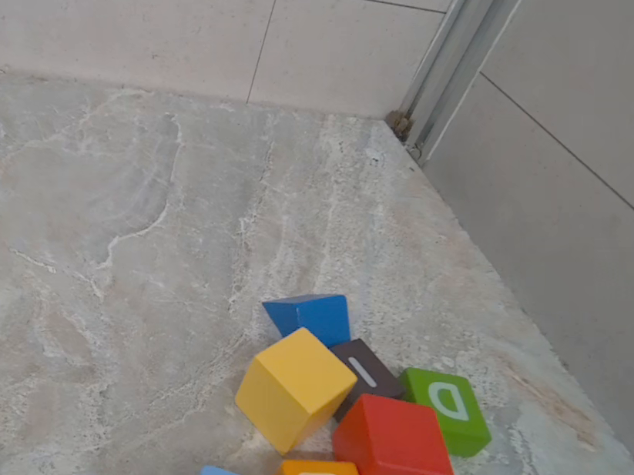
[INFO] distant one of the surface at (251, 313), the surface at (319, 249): The surface at (319, 249).
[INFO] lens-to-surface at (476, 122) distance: 19.8 inches.
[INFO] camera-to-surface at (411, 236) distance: 14.6 inches.
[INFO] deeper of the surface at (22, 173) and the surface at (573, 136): The surface at (573, 136).
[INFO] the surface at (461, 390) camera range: 10.0 inches.
